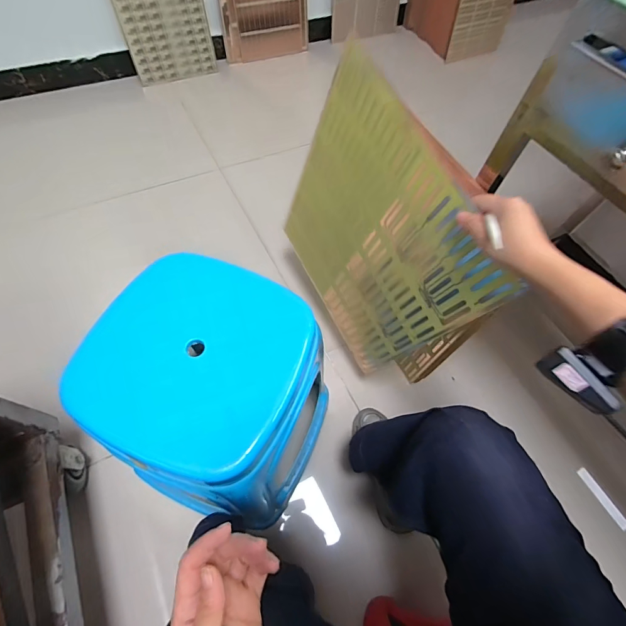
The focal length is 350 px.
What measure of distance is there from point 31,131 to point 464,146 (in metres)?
2.173

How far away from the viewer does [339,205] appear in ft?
2.209

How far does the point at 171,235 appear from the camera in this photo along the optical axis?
1233mm

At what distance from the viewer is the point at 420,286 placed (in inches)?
22.02

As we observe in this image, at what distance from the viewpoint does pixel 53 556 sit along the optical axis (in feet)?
1.735

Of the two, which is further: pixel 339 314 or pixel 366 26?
pixel 366 26

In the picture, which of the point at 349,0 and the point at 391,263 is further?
the point at 349,0

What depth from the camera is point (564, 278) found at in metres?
0.347

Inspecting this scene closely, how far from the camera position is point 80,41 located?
1794mm

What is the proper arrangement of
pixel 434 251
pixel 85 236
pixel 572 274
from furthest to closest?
pixel 85 236 > pixel 434 251 > pixel 572 274

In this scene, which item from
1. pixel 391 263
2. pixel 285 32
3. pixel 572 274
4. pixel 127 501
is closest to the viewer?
pixel 572 274

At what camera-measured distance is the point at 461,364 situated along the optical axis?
0.929 m

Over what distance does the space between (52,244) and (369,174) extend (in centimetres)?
105.4

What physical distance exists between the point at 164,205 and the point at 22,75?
816 mm

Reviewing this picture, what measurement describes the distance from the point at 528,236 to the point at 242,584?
1.438 ft

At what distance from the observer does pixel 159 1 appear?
1.328 m

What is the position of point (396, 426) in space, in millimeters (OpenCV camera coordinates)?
(128, 175, 539)

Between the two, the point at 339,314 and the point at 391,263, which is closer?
the point at 391,263

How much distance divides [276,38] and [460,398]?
1762 mm

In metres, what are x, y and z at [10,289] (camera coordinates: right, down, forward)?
(-0.860, -0.067, 0.996)

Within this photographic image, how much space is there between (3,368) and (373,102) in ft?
3.619

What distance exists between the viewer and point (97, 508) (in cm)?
73.6

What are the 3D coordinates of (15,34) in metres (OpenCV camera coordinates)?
(-1.389, -1.298, 1.631)
